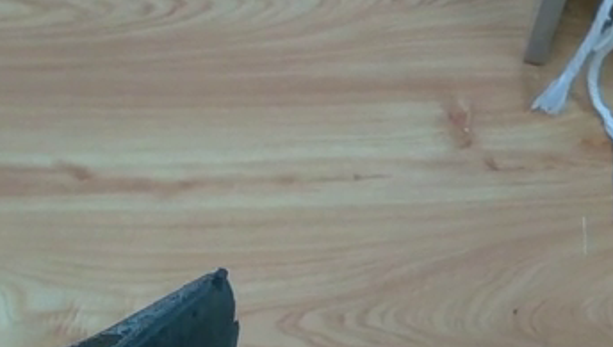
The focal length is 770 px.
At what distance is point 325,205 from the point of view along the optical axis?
42.7 cm

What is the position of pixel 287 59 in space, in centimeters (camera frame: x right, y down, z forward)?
(-0.9, -6.8, 47.3)

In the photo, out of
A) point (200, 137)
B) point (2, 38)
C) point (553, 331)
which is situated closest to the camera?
point (553, 331)

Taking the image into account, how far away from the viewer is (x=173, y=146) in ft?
1.479

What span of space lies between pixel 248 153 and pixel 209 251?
6.1 cm

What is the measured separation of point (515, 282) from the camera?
0.397 meters

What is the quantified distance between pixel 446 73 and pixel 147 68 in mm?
174

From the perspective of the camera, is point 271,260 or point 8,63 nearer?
point 271,260

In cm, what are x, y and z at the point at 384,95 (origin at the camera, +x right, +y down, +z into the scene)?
(4.7, -4.6, 45.6)

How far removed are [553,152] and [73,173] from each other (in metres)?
0.265

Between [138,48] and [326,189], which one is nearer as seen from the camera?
[326,189]

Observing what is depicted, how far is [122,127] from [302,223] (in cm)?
11.7

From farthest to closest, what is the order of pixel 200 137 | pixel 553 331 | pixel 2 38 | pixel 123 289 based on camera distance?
pixel 2 38 > pixel 200 137 > pixel 123 289 > pixel 553 331

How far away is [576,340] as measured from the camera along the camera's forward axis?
0.380 meters

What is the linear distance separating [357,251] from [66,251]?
5.85 inches

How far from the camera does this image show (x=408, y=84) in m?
0.459

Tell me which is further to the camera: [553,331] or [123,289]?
[123,289]

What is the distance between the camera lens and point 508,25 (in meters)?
0.473

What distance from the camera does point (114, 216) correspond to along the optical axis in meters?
0.434

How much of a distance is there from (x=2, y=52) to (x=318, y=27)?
0.592ft

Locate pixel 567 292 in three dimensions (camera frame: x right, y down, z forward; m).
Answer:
(0.138, 0.064, 0.392)

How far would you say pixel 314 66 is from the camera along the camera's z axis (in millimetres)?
469

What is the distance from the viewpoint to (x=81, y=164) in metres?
0.450
